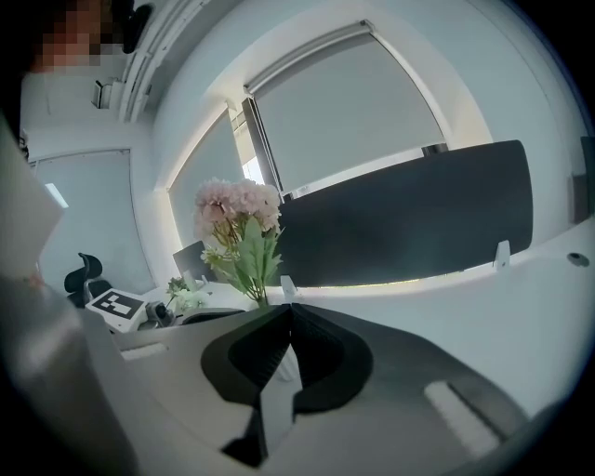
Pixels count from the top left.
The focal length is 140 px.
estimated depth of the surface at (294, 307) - 3.9 inches
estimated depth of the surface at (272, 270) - 6.6 inches
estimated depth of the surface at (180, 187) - 39.7 inches
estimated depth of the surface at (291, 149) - 21.4 inches
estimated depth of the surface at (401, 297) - 9.2 inches
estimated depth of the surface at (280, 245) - 14.7 inches
